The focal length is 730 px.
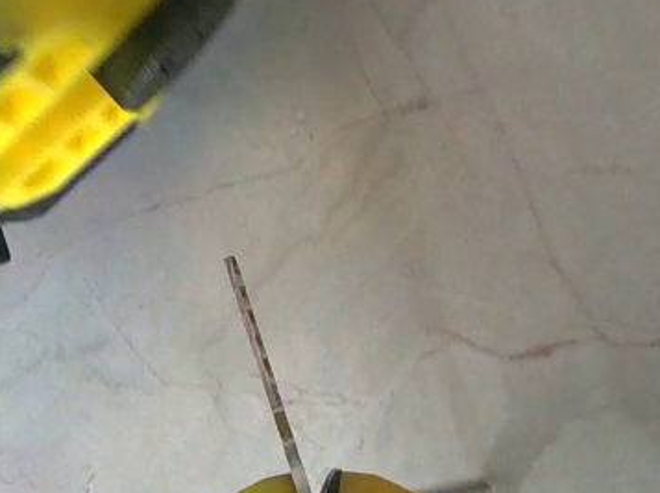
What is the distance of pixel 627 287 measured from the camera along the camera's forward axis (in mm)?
114

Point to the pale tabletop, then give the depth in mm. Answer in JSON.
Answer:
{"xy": [616, 80], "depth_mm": 119}

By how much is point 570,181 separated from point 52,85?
0.297 feet

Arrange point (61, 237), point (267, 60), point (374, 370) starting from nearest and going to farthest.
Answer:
point (374, 370) → point (267, 60) → point (61, 237)

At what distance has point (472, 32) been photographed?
0.456ft

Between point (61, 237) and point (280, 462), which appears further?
point (61, 237)

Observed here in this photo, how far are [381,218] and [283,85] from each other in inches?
1.85

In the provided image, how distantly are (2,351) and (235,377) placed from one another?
0.143 metres

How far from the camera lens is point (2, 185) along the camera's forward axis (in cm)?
14.3

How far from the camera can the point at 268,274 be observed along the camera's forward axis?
0.567ft

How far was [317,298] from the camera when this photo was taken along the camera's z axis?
161mm

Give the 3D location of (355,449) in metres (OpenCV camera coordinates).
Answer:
(0.005, 0.042, 0.149)

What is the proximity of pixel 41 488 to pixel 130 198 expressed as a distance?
0.350 feet

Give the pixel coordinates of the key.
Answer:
(270, 375)

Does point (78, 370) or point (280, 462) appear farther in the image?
point (78, 370)

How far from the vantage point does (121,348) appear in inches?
8.48

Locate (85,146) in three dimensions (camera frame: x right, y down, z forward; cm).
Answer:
(-5.3, -2.1, 15.5)

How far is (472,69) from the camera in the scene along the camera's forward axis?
13.8 centimetres

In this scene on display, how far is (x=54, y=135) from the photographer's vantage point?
141 millimetres
